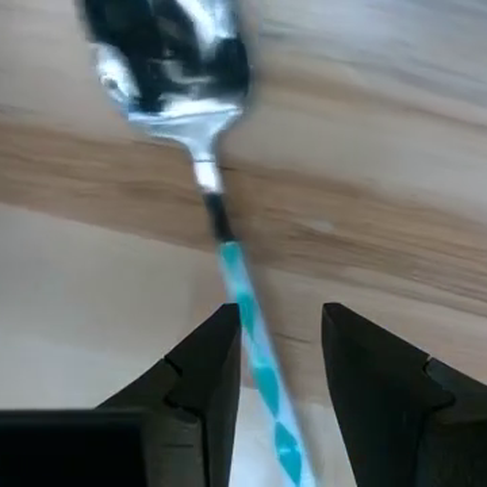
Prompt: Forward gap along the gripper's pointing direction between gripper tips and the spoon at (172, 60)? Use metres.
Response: 0.024 metres.

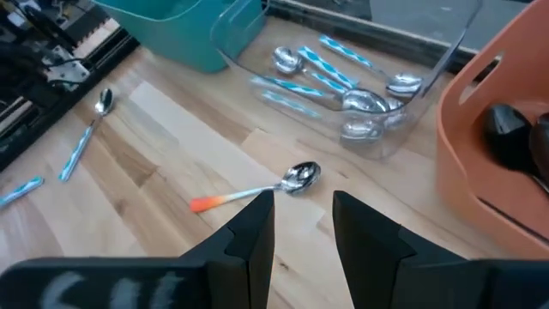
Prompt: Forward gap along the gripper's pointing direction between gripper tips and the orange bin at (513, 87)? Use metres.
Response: 0.179 metres.

